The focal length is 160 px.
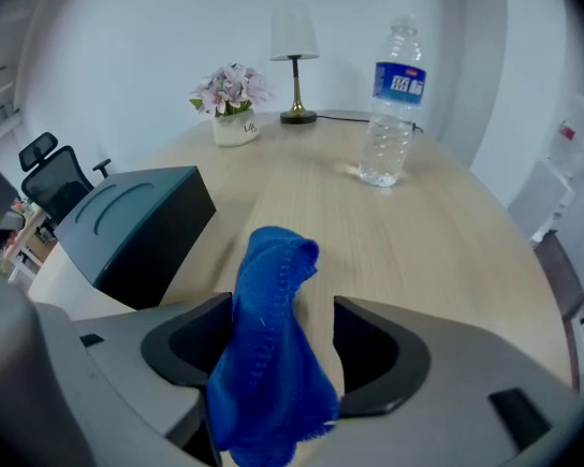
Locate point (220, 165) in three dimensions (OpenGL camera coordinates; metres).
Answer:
(-0.148, 0.139, -0.297)

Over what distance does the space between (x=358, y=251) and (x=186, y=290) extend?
17.2 centimetres

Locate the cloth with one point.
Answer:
(266,365)

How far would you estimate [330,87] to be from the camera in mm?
535

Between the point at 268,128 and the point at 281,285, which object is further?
the point at 268,128

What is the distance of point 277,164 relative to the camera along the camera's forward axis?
10.75 inches

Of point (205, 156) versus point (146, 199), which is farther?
point (205, 156)

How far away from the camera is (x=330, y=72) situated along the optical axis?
0.486 metres

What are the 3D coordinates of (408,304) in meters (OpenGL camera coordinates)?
(0.097, -0.061, -0.114)

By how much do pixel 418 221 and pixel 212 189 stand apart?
30.1cm

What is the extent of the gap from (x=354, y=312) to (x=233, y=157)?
1.177ft

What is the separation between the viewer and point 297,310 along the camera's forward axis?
4.84 inches

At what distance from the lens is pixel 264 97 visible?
269 millimetres

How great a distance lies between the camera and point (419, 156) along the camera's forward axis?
0.271 m

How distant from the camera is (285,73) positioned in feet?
1.633

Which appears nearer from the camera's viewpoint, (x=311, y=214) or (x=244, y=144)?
(x=311, y=214)

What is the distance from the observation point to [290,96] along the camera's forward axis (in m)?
0.570

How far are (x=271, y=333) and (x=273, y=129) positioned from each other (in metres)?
0.509
